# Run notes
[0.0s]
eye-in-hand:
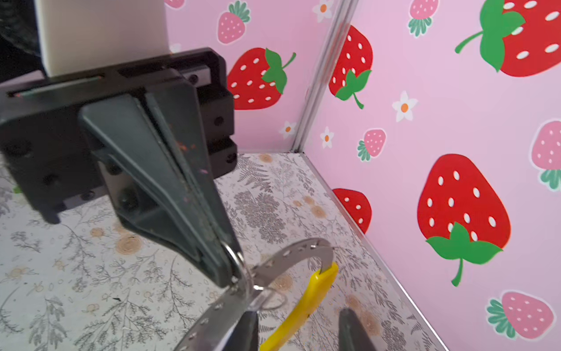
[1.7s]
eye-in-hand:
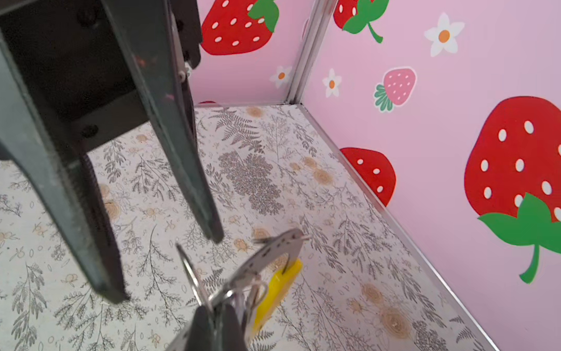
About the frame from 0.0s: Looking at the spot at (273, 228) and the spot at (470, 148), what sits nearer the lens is the spot at (470, 148).
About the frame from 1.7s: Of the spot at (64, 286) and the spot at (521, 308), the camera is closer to the spot at (64, 286).
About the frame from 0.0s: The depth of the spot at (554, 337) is 42cm.
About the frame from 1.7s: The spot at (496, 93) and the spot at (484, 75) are 3cm apart.
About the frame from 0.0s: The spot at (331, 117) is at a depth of 85cm.
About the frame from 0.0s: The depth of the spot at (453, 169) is 55cm.
